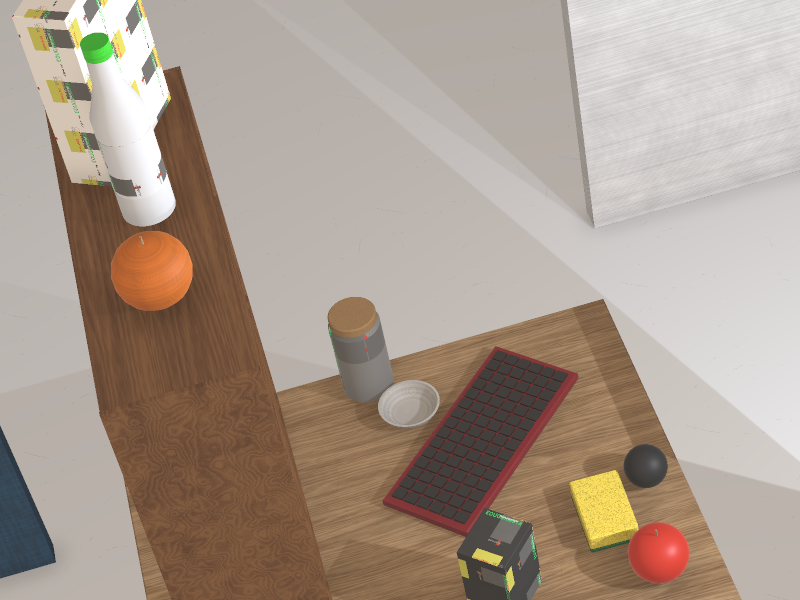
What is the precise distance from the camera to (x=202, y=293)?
2127mm

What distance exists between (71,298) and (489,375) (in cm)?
144.4

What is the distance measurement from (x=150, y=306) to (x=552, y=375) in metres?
0.840

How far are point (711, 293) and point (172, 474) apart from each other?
184.6 centimetres

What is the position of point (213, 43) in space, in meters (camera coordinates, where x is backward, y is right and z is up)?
(-4.527, -0.413, 0.568)

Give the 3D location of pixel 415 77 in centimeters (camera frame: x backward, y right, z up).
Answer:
(-433.3, 3.3, 47.2)

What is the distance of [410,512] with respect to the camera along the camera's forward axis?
2.659 metres

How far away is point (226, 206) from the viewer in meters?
4.136

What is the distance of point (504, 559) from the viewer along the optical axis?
2446 millimetres

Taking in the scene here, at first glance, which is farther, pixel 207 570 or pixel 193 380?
pixel 207 570

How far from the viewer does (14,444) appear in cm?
376.1

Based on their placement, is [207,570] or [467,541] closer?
[207,570]

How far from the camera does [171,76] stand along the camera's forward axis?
2.395 metres

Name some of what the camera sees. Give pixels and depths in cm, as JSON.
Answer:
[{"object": "sponge", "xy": [603, 510], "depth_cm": 258.6}, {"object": "bowl", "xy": [409, 404], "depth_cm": 279.9}]

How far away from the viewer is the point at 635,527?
2.561m

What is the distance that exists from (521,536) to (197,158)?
608 millimetres

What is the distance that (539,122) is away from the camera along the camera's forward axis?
13.674ft

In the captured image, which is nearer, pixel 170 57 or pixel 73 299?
pixel 73 299
